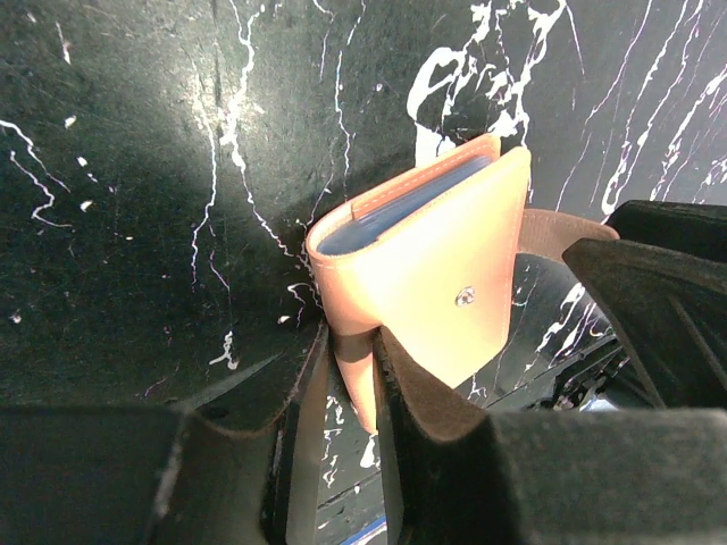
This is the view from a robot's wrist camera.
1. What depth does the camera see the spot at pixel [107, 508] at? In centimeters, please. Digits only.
3.0
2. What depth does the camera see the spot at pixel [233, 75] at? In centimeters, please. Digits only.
9.2
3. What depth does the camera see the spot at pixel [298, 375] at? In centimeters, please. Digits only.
9.6
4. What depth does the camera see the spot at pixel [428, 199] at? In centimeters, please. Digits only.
12.8
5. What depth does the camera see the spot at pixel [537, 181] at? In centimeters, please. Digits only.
18.0
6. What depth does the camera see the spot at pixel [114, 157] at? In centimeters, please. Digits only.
8.7
